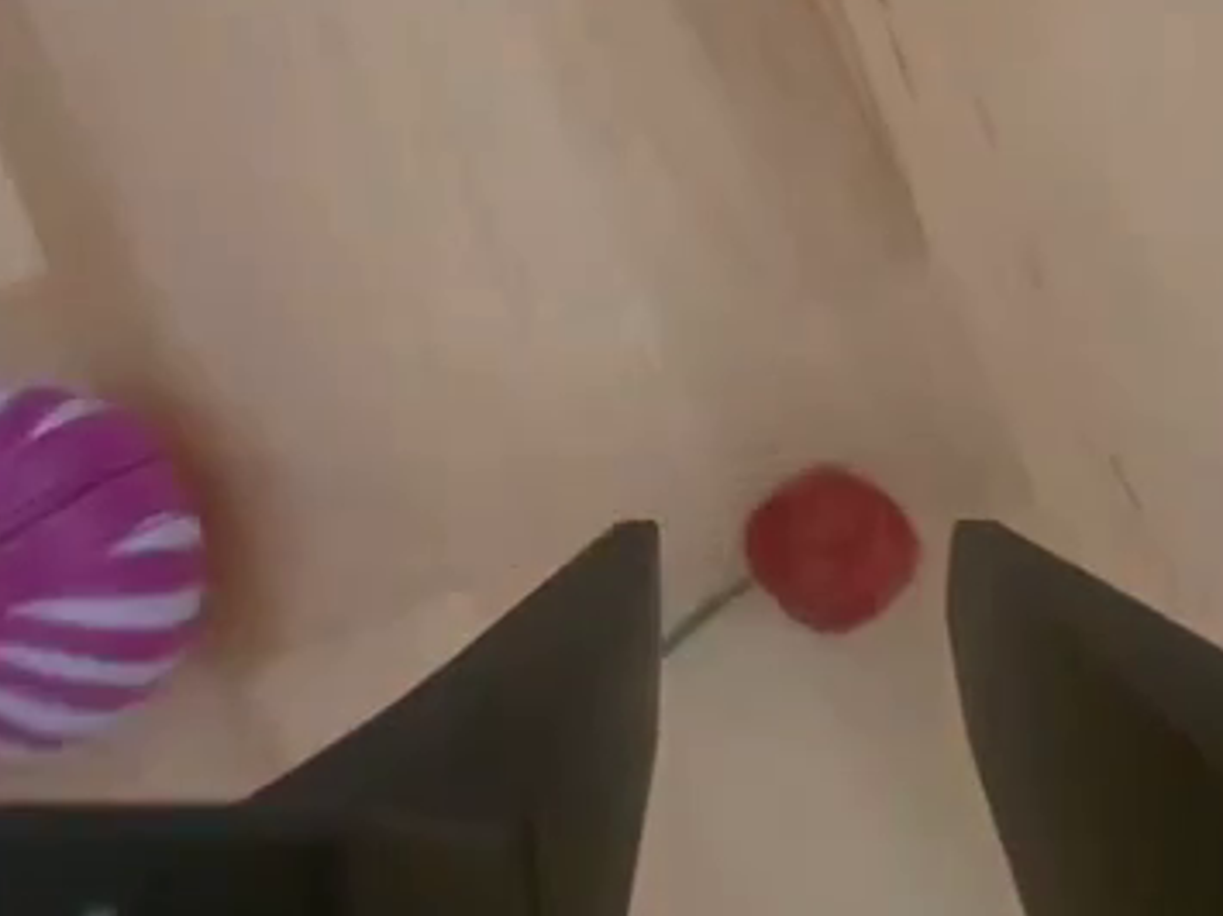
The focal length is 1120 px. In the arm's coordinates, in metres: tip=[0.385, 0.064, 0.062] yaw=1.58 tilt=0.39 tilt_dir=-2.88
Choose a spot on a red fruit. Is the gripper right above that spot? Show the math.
Red fruit: pixel (835, 549)
Spot straight below the gripper: (824, 494)
Gap right in the picture ≈ 0.002 m
Gap up in the picture ≈ -0.008 m
Picture right, in the arm's axes = (cos(yaw), sin(yaw)) = (cos(1.58), sin(1.58)) = (-0.009, 1.000)
Picture up, in the arm's axes = (-sin(yaw), cos(yaw)) = (-1.000, -0.009)
Move = gap right × picture right + gap up × picture up = 0.002 × (-0.009, 1.000) + (-0.008) × (-1.000, -0.009) = (0.008, 0.002) m
Target = tip + move = (0.385, 0.064) + (0.008, 0.002) = (0.393, 0.066) m
Distance to move = √(0.008² + 0.002²) = 0.008 m
Lined up (within 0.02 m)? 0.008 < 0.02, so yes
